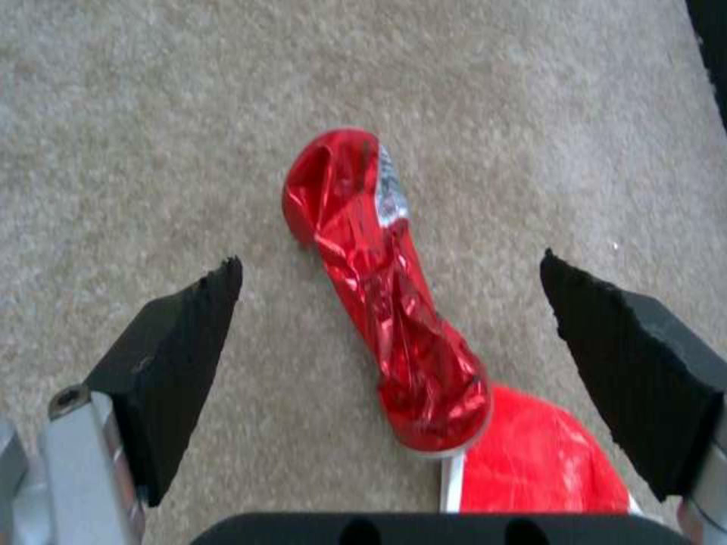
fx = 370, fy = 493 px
[request] So how much further back is the surface at (663, 228) than the surface at (108, 205), then in cm?
[reply] approx. 19.1 centimeters
[request] What depth does the camera see the surface at (539, 50) at in cm?
[reply] approx. 34.3 centimeters
[request] How far is it from the surface at (539, 50) over to the surface at (287, 182) in cm?
[reply] approx. 29.3 centimeters
[request] Tell me the distance between the camera and the surface at (287, 182). [cm]
[reply] approx. 17.0 centimeters
